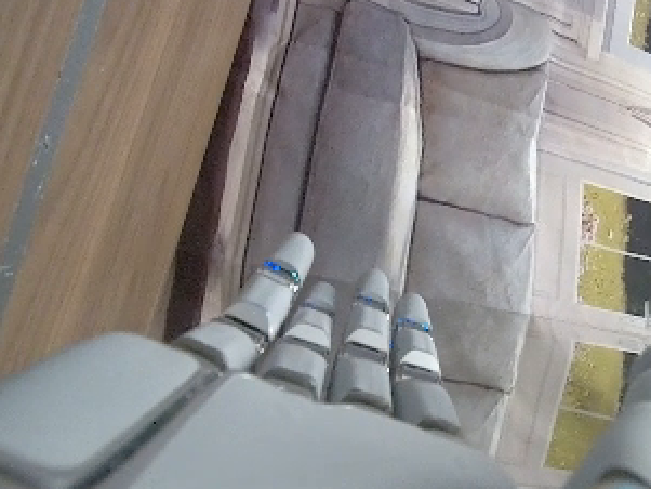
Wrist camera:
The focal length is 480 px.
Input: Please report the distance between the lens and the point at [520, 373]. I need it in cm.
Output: Roughly 51.0 centimetres
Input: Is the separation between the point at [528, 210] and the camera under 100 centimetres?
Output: Yes
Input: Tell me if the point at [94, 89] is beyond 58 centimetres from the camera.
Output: No
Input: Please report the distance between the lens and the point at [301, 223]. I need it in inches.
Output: Roughly 21.3 inches
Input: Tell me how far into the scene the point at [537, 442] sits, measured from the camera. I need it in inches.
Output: Roughly 20.3 inches
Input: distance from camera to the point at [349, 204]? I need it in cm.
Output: Roughly 53.8 centimetres
